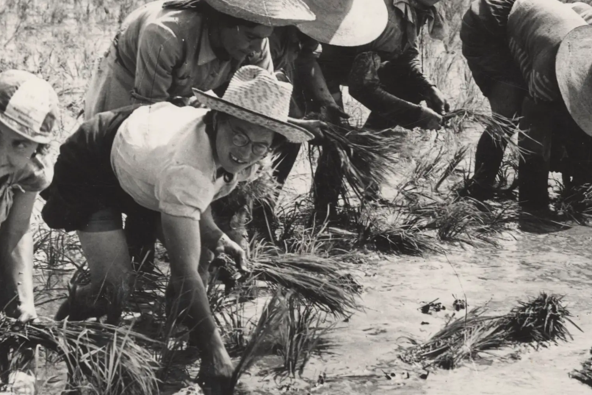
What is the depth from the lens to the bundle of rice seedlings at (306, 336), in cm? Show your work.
Opposite edges: (308, 302), (292, 377)
Actual size across the view ≈ 28.6 cm
Size in the image = √((308 - 292)² + (377 - 302)²) = 77 px
Focal length ≈ 1050 px
Depth = focal length × actual size / size in the image = 1050 × 28.6 / 77 = 390.0 cm
